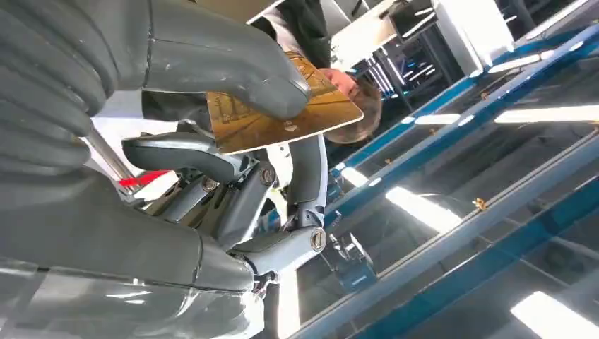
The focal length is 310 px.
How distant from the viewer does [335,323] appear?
7.713ft

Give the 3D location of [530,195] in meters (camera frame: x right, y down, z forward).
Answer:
(1.717, 0.175, 2.258)

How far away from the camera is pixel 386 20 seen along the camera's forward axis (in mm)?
2751

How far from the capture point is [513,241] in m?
1.950

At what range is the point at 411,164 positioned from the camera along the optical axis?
4.081 metres

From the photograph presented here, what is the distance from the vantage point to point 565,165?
7.291 ft

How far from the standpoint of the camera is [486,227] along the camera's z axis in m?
2.287

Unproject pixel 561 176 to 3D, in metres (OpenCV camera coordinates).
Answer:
(1.927, 0.032, 2.231)

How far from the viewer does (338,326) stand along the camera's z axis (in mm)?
2350

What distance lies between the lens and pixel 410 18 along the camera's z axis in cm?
278.3
